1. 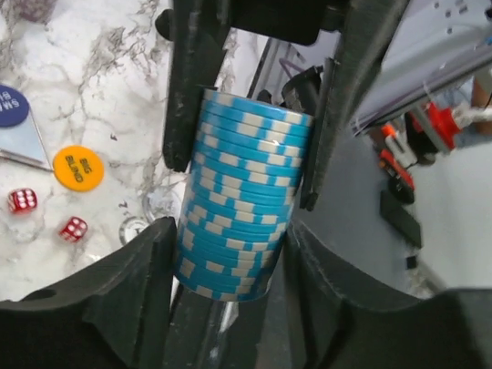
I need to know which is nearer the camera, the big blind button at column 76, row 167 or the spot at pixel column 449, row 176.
the big blind button at column 76, row 167
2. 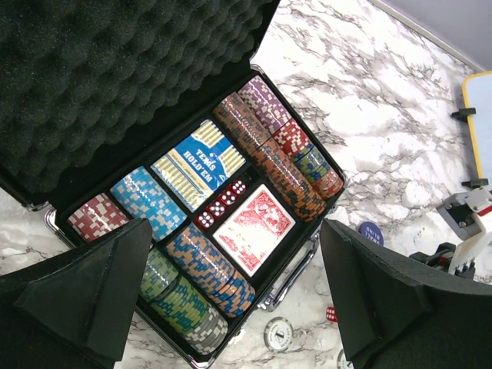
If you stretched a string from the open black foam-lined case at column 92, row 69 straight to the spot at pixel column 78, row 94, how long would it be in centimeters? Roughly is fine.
2 cm
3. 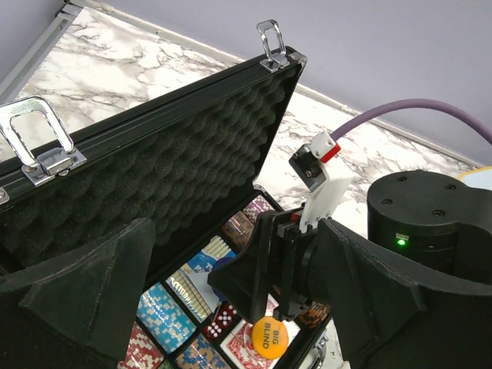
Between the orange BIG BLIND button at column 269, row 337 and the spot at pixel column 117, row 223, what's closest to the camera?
the spot at pixel column 117, row 223
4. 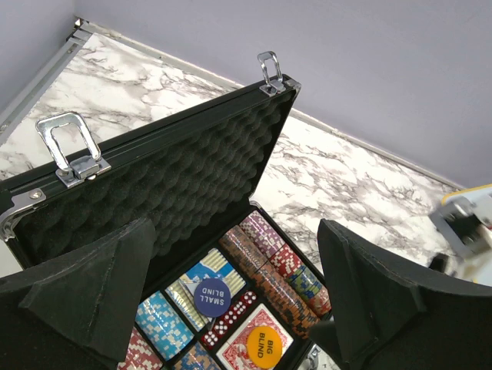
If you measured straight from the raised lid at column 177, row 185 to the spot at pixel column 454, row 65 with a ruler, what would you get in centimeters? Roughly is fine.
60 cm
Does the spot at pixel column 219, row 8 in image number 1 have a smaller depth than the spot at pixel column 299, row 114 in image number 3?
yes
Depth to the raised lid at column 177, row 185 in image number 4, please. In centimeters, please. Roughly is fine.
30 cm
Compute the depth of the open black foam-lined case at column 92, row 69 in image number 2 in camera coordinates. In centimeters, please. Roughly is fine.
19 cm
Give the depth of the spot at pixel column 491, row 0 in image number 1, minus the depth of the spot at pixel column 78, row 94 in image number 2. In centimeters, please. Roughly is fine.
17 cm
